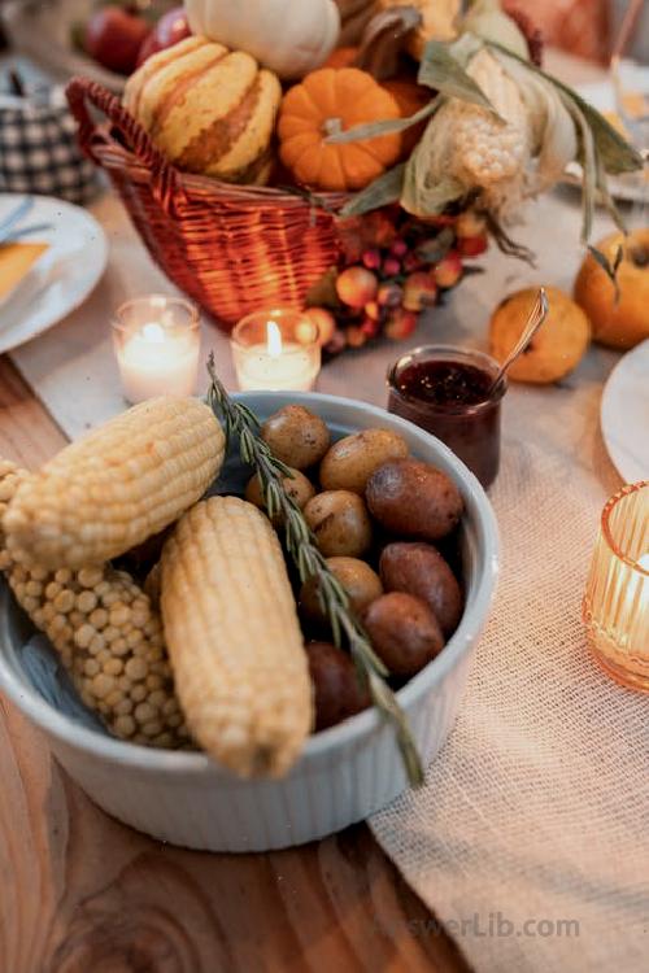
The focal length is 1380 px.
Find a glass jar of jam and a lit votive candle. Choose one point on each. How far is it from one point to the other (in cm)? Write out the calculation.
Glass jar of jam: pixel (452, 402), depth ≈ 78.8 cm
Lit votive candle: pixel (157, 347), depth ≈ 86.4 cm
Difference across the image ≈ 18.2 cm
Depth difference = 86.4 - 78.8 = 7.6 cm
Total distance = √(difference across the image² + depth difference²) = √(18.2² + 7.6²) = 19.7 cm
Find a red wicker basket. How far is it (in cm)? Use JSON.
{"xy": [210, 218], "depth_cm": 84.4}
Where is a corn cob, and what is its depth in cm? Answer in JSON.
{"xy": [236, 637], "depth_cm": 58.5}
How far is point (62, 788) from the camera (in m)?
0.67
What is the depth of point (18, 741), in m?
0.69
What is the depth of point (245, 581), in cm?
61.4
